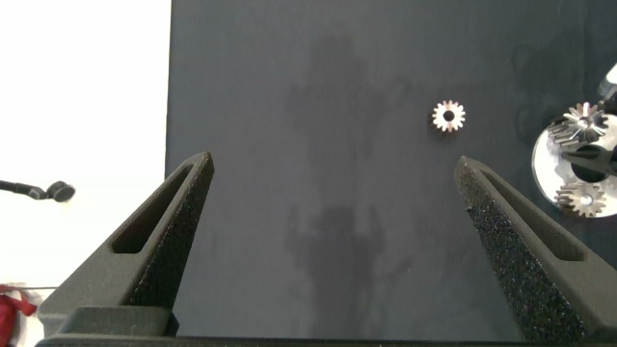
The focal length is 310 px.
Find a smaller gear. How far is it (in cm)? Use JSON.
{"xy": [581, 128], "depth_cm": 38.1}
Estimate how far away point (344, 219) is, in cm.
43.3
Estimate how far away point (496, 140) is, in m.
0.42
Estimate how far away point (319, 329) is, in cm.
42.4
